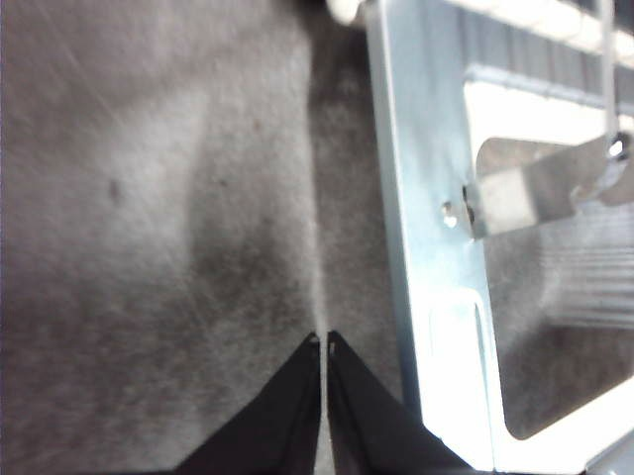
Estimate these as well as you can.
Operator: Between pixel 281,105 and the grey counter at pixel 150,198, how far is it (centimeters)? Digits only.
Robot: 4.9
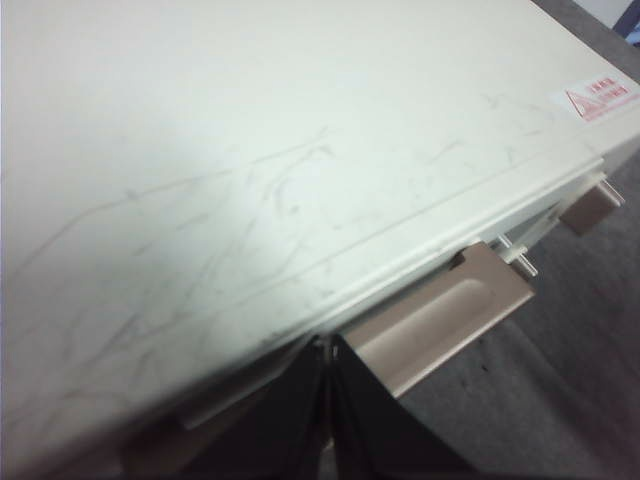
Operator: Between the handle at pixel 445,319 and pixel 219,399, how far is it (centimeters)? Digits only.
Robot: 7.1
